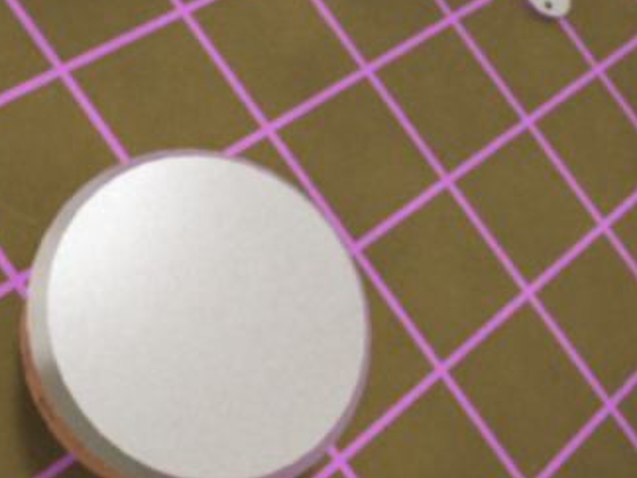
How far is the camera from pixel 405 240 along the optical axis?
0.756 feet

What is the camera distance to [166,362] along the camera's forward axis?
145mm

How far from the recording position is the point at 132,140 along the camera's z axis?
0.198 m

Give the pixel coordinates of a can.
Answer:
[195,327]

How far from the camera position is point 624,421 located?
24.7cm

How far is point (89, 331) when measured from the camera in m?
0.139

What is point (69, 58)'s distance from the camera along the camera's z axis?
0.197m

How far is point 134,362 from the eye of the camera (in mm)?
142

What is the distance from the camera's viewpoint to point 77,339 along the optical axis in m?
0.137
